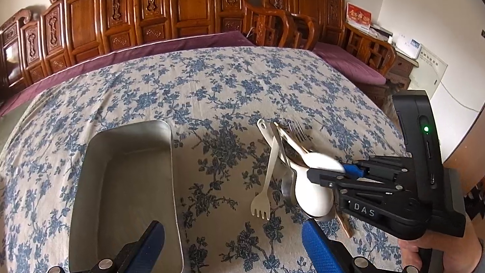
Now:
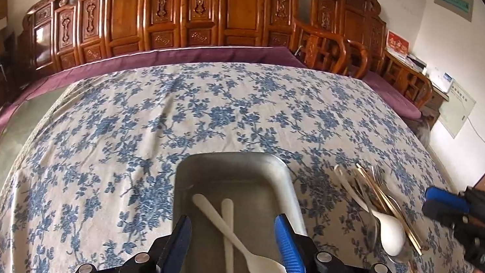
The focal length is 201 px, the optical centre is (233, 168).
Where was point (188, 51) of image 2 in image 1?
[143, 48]
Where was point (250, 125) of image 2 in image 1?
[169, 103]
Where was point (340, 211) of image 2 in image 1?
[244, 167]
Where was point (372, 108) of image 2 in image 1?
[313, 72]
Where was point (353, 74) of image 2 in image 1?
[303, 47]
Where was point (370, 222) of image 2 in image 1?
[287, 176]
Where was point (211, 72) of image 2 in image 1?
[148, 64]
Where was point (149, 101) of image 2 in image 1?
[93, 98]
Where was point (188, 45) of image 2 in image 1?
[144, 42]
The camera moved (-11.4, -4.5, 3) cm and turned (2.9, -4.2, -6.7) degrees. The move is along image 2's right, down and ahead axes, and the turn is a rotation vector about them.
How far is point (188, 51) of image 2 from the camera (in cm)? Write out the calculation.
Same point in image 1: (143, 48)
Lens distortion: too large to triangulate
Depth by eye: about 91.1 cm
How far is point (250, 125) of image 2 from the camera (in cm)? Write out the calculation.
Same point in image 1: (169, 103)
Lens distortion: too large to triangulate
Depth by eye: about 34.9 cm
